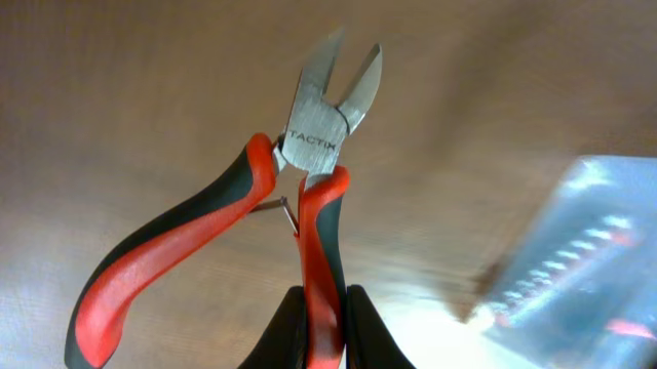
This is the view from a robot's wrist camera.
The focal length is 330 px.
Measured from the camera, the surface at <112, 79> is 18.3 centimeters away.
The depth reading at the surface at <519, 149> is 24.0 centimeters.
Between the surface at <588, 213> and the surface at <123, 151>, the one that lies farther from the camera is the surface at <588, 213>.
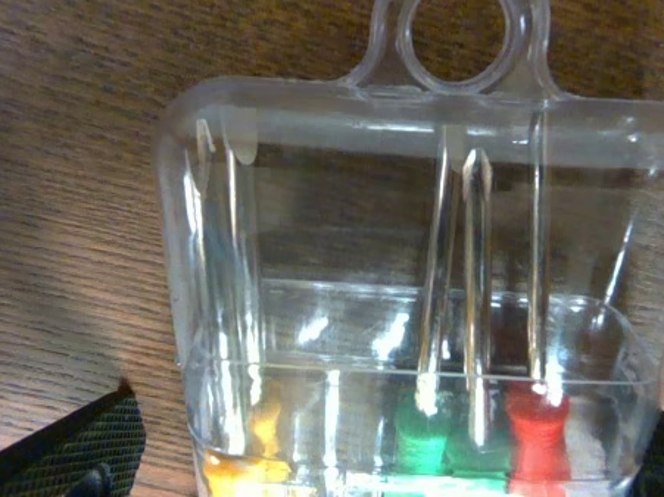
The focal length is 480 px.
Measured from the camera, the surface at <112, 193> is 8.3 centimeters away.
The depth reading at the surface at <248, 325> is 8.2 centimeters.
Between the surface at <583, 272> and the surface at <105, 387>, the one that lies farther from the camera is the surface at <105, 387>.
